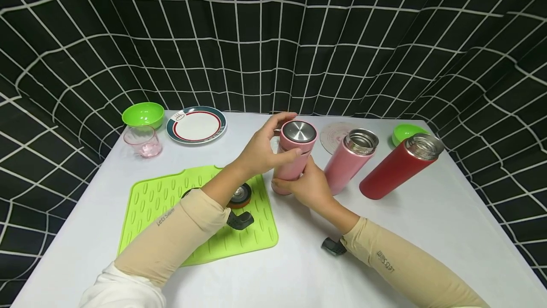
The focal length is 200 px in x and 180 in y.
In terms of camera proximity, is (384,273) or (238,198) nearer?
(384,273)

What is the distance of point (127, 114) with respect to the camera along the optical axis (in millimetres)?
592

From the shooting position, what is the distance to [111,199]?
0.47 m

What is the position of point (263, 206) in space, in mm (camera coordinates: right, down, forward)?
(-13, 139, 481)

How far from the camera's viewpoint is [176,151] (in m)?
0.57

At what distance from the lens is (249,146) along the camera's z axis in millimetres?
352

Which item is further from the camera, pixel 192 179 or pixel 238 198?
pixel 192 179

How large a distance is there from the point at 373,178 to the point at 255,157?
0.32 m

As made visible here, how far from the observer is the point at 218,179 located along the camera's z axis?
1.134ft

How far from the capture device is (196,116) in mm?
649

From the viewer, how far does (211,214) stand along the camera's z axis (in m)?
0.33

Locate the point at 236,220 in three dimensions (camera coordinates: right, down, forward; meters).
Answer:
(-0.058, 0.131, 0.361)

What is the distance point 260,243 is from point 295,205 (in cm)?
12.7

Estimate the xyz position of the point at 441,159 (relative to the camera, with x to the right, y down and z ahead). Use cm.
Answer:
(52.8, 2.1, 62.2)

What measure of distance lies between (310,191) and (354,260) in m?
0.19

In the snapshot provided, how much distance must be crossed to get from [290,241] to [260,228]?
0.07 m

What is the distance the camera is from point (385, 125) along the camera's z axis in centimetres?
67.7

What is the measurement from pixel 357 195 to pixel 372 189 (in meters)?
0.04

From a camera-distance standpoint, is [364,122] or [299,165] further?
[364,122]

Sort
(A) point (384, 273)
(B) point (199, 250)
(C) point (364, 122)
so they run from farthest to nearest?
(C) point (364, 122), (B) point (199, 250), (A) point (384, 273)

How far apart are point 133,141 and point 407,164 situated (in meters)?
0.65

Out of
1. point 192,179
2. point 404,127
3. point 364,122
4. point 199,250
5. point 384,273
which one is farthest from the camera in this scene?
point 364,122

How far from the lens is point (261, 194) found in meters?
0.50
